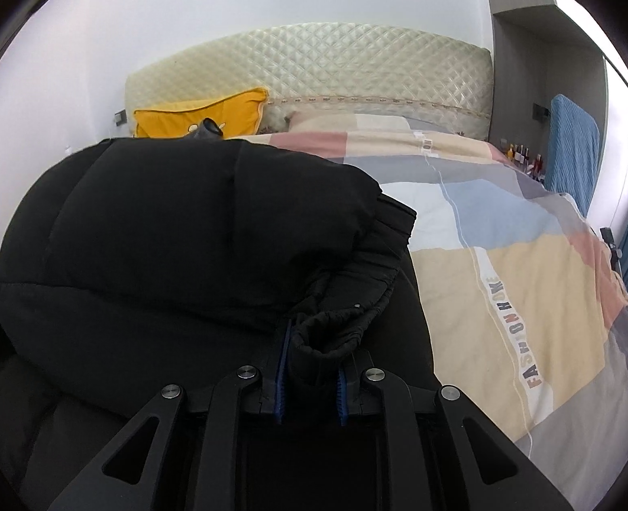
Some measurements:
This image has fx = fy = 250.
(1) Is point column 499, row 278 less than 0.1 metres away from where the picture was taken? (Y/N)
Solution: N
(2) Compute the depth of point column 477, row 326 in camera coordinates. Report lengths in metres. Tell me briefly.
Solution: Seen from the camera, point column 477, row 326 lies at a depth of 0.183 metres.
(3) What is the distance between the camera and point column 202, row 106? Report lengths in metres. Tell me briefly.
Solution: The camera sees point column 202, row 106 at a depth of 0.758 metres.
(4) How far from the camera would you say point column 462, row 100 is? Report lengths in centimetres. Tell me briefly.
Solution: Relative to the camera, point column 462, row 100 sits at a depth of 73.6 centimetres.
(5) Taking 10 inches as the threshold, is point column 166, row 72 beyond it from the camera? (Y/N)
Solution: Y
